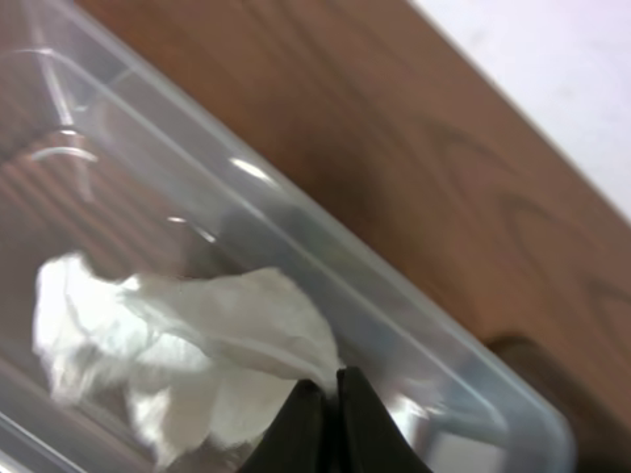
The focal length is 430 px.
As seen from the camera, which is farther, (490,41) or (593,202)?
(593,202)

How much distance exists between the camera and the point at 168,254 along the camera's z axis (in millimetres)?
248

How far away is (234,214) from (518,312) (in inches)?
9.54

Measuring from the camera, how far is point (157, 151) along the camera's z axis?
219mm

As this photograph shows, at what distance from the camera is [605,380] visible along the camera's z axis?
347mm

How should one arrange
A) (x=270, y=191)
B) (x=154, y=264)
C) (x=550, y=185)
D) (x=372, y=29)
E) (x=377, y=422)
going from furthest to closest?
(x=550, y=185), (x=372, y=29), (x=154, y=264), (x=270, y=191), (x=377, y=422)

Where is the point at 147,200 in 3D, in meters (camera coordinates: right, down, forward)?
(-0.098, -0.021, 0.252)

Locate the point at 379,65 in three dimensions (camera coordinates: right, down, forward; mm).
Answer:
(53, -143, 353)

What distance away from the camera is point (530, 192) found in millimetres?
377

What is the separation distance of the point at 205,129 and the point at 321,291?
4.11 inches

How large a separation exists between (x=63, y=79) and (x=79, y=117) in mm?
31

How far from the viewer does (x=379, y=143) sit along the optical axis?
0.330 m

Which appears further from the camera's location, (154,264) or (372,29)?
(372,29)

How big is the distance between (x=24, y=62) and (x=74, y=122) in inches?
1.98

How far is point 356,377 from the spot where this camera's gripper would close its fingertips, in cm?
1.4

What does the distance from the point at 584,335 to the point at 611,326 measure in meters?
0.039

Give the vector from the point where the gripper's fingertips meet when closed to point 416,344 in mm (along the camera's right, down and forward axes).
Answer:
(50, 22, 124)

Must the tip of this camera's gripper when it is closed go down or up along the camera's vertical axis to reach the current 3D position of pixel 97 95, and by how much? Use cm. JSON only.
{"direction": "up", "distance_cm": 10.1}

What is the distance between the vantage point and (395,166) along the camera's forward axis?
32.9 centimetres

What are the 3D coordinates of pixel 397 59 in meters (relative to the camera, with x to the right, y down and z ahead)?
(0.071, -0.152, 0.363)

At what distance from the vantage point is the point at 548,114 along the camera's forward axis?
38.5 cm

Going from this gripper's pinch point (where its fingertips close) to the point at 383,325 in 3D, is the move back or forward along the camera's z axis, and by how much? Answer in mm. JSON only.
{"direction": "forward", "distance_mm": 128}

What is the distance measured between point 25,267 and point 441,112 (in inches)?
12.54

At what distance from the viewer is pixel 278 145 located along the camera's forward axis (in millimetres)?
296

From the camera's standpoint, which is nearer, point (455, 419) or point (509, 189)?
point (455, 419)

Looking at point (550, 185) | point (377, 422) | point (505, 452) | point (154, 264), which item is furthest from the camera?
point (550, 185)

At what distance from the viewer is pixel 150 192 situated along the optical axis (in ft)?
0.832
